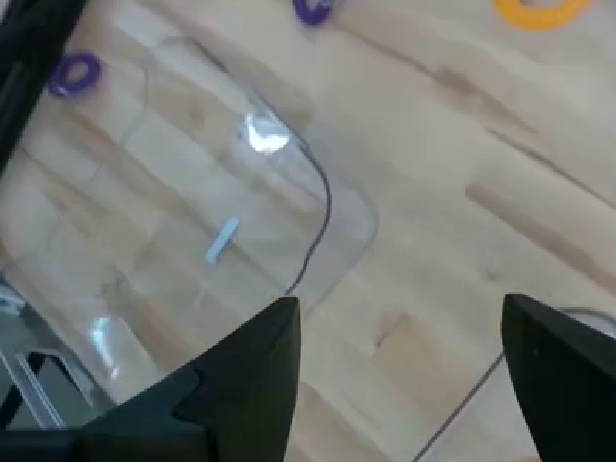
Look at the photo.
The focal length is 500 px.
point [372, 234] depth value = 36 cm
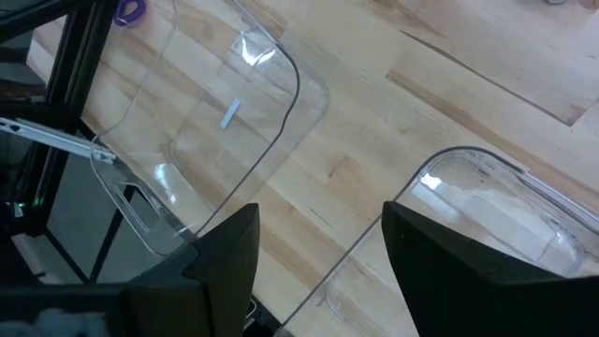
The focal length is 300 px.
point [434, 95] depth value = 29 cm
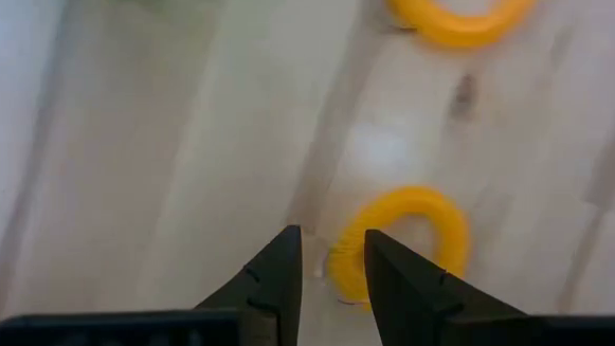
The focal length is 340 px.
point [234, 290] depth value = 6 cm
